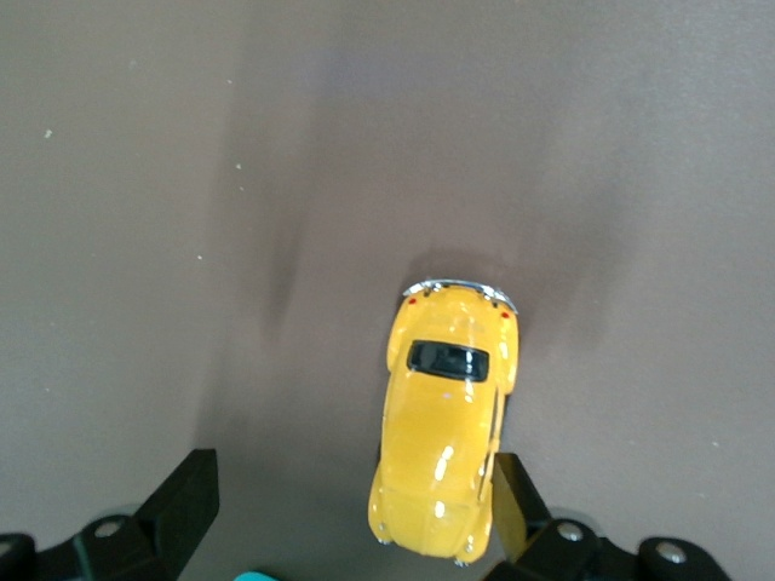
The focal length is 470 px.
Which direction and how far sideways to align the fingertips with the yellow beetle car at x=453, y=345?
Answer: right 1.2 in
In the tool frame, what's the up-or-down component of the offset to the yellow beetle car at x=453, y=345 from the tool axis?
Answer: up 1.7 in
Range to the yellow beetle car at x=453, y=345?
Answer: 6.1 in
